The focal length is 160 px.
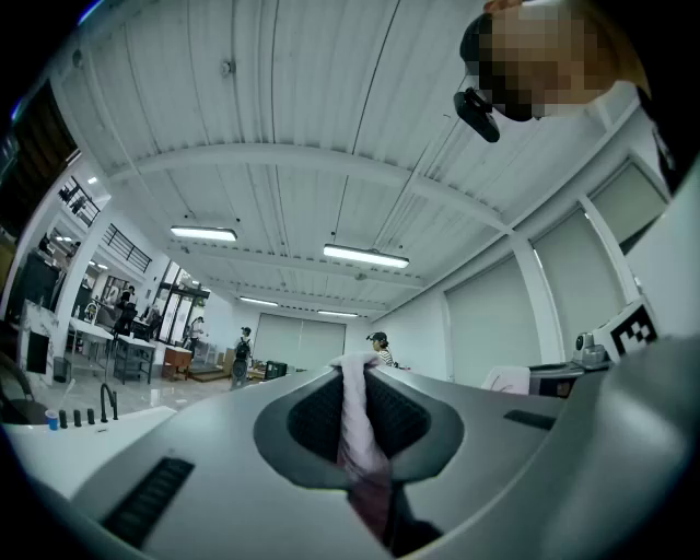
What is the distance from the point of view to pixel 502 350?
5.708 feet

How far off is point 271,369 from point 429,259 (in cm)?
344.7

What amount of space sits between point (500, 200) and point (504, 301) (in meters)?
1.363

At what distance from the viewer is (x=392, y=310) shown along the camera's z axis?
14.816 ft

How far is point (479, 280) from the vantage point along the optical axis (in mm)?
2353

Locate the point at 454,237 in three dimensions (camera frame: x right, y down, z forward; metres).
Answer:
(1.455, -0.640, 2.152)

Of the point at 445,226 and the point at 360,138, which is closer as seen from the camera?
the point at 360,138

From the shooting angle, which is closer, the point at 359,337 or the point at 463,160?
the point at 463,160

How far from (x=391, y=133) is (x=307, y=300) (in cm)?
398.1

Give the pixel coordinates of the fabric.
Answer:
(360, 433)

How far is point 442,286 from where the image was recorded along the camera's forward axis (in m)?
3.035

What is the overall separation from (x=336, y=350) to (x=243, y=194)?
4654 mm

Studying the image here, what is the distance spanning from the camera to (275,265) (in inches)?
109.04

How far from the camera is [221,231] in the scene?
1795mm

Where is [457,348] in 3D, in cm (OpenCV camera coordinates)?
(182.8, 118.1, 253.7)

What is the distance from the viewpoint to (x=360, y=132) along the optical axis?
111.8cm

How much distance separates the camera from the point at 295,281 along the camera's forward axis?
381.1 centimetres

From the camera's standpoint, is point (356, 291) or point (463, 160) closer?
point (463, 160)
